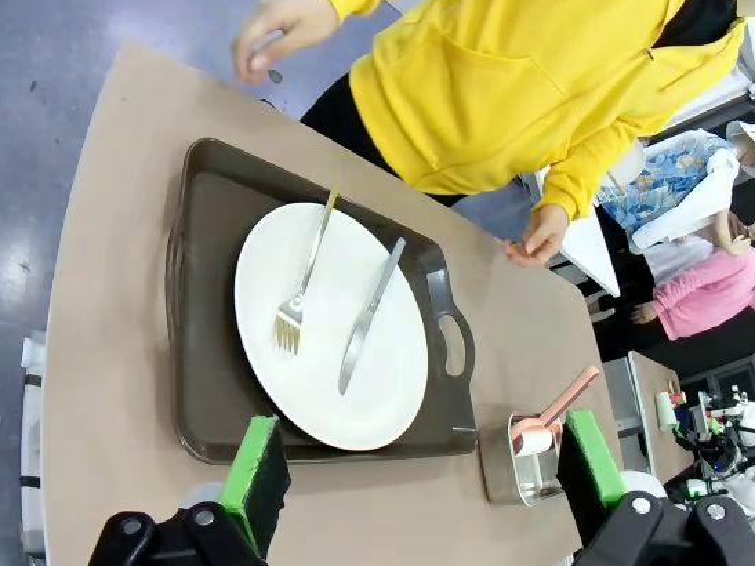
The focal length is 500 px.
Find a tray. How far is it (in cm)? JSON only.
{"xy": [231, 187], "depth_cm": 45.6}
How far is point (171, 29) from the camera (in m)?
1.501
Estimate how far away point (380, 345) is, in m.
0.537
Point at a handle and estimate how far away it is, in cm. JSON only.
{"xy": [331, 196], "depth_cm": 52.3}
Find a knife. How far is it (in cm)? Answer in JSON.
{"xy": [363, 322], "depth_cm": 52.5}
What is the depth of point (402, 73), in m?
0.684
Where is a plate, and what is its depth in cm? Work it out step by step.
Location: (366, 418)
Edges: (273, 212), (389, 443)
Size in pixels = √((389 - 273)² + (443 - 212)²) = 258 px
Real size ≈ 25.2 cm
Depth = focal length × real size / size in pixels = 500 × 25.2 / 258 = 48.8 cm
